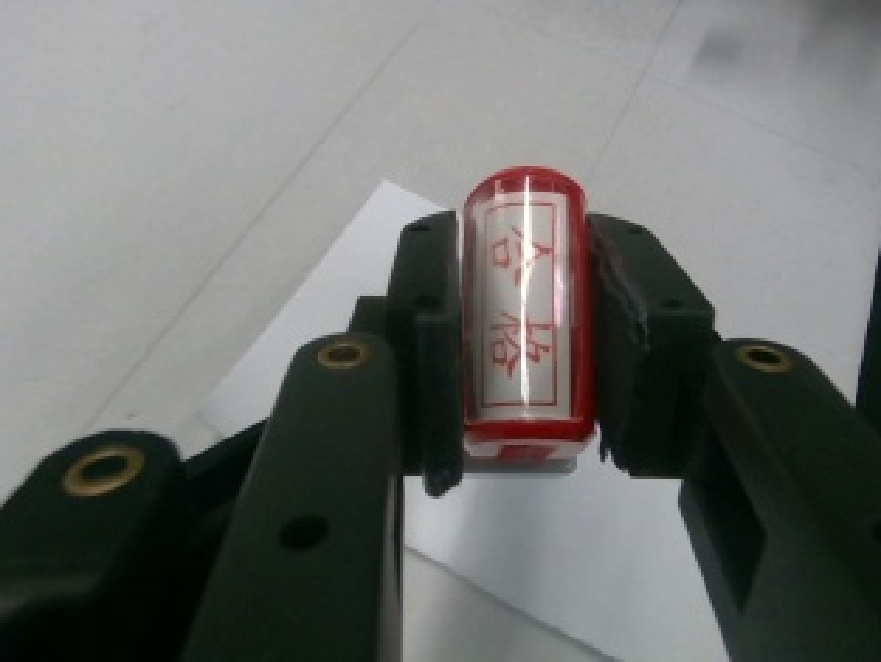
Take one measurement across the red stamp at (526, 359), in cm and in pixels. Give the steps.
Real size ≈ 5.2 cm
Edge pixels: (526, 167), (526, 466)
Size in the image = 466 - 167 = 299 px
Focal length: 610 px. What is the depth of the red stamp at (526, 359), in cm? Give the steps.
Depth = focal length * real size / size in the image = 610 * 5.2 / 299 = 10.6 cm
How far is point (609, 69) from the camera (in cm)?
25.1
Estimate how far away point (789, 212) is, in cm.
22.7
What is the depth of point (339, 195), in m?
0.21
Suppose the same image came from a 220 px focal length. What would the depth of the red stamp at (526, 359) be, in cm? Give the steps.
Depth = focal length * real size / size in the image = 220 * 5.2 / 299 = 3.8 cm
